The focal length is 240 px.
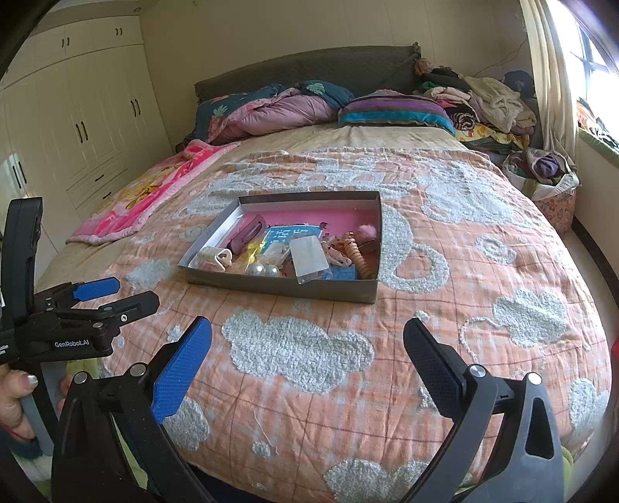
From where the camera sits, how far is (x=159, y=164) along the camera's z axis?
140.5 centimetres

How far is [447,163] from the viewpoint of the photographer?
22.86 inches

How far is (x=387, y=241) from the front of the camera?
360 millimetres

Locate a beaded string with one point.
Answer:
(358, 257)

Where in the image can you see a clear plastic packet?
[309, 256]

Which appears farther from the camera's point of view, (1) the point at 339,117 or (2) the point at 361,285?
(1) the point at 339,117

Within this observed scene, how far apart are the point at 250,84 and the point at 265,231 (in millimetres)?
2047

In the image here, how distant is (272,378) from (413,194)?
1.439 ft

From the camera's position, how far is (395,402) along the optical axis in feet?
0.599

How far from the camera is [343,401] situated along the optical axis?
0.196 meters

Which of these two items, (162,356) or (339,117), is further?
(339,117)

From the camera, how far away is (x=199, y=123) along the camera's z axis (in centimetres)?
125.3

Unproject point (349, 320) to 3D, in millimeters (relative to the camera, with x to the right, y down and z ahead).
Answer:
(48, 78, 268)

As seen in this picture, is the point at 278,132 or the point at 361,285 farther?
the point at 278,132

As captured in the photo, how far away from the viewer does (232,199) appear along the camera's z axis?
0.591 metres

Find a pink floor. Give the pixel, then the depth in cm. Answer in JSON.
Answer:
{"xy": [309, 215], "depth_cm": 44.9}

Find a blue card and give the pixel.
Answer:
[288,234]

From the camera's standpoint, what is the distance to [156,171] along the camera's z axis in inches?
47.82

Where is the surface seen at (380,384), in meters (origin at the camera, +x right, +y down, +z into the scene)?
(0.072, 0.128, 0.201)

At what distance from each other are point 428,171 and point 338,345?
537 mm

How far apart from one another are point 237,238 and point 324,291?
0.605ft
